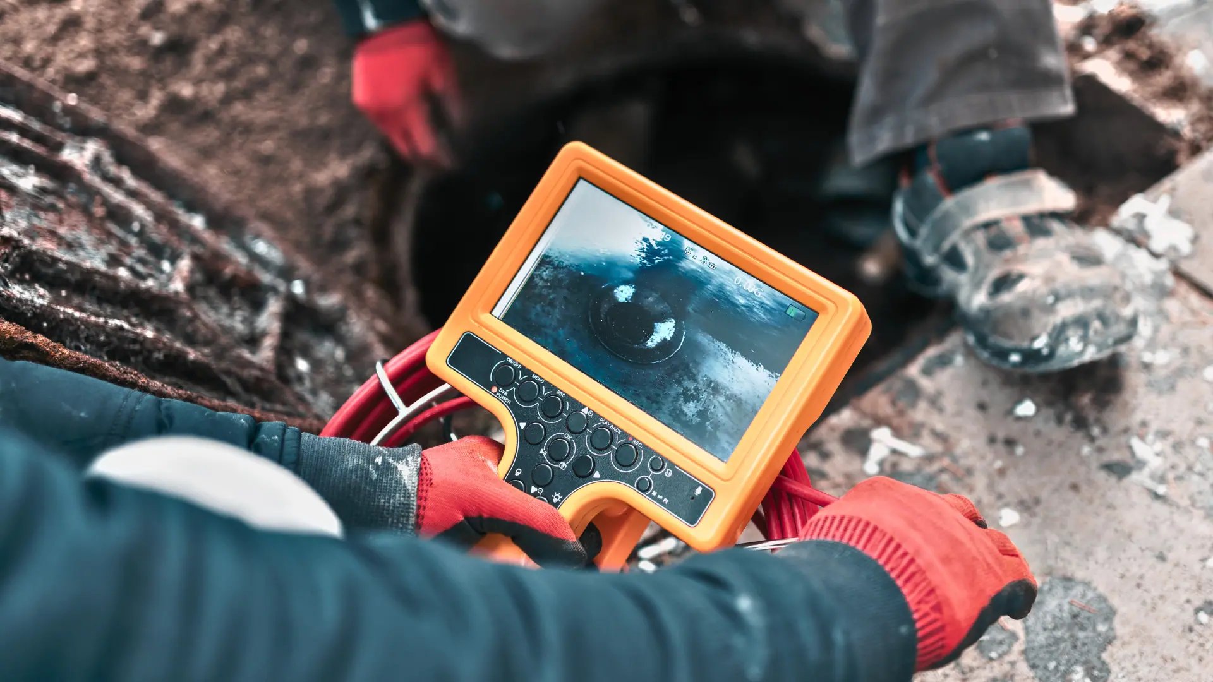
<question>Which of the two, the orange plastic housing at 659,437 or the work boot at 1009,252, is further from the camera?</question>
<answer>The work boot is farther.</answer>
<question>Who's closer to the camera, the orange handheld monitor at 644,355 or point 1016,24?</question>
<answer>The orange handheld monitor at 644,355, by the look of it.</answer>
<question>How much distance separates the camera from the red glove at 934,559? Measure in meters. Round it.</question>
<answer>That's 0.53 metres.</answer>
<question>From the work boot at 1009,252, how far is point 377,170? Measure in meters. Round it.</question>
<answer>Just about 0.67 metres.</answer>
